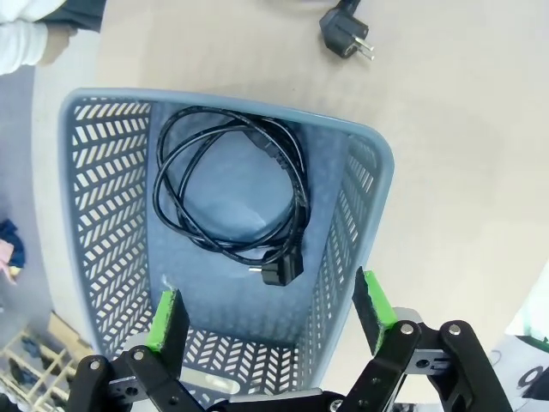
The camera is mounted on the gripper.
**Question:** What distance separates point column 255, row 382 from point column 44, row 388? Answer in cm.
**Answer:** 270.1 cm.

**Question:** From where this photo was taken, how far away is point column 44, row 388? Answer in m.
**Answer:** 1.749 m.

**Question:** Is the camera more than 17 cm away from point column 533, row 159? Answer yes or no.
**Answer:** Yes.

